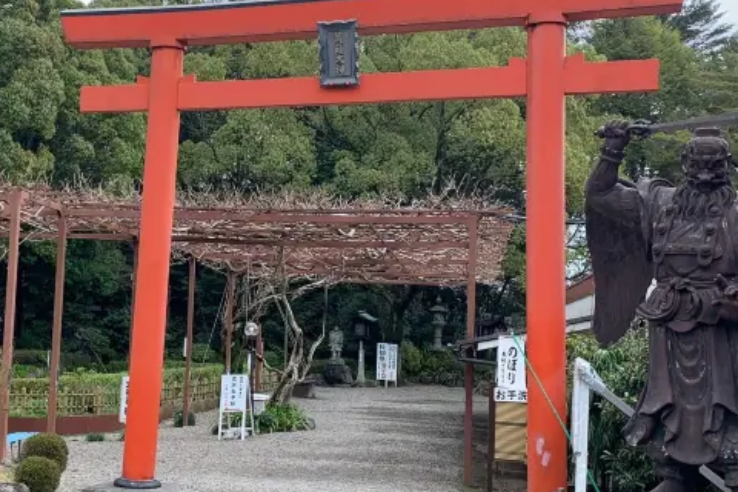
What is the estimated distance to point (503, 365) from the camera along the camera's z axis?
32.4ft

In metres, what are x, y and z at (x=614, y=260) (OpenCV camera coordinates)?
(1.31, 0.08, 5.24)

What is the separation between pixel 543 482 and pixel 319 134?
18.9 m

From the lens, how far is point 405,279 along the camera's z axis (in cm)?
2174

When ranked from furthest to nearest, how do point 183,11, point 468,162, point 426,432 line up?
point 468,162 → point 426,432 → point 183,11

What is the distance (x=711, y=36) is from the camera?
36901mm

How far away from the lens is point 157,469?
1155cm

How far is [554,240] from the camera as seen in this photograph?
903 cm

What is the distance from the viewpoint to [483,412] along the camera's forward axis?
21.4m

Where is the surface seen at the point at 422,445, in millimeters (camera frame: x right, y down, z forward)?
(853, 3295, 15469)

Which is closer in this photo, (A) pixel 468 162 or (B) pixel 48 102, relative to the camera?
(B) pixel 48 102

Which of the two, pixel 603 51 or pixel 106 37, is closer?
pixel 106 37

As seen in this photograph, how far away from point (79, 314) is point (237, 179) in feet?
18.3

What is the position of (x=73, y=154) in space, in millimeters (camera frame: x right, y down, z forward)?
(-7317, -2279, 22266)

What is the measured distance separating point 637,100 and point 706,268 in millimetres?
25427

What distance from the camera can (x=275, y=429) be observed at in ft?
54.3

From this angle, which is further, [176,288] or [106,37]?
[176,288]

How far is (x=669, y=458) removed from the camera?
466 cm

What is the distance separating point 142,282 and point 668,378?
6.47m

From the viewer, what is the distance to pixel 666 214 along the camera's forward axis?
4.80 metres

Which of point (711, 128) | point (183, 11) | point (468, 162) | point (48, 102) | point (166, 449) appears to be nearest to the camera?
point (711, 128)

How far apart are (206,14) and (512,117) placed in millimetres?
15883

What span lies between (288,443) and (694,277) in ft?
36.5
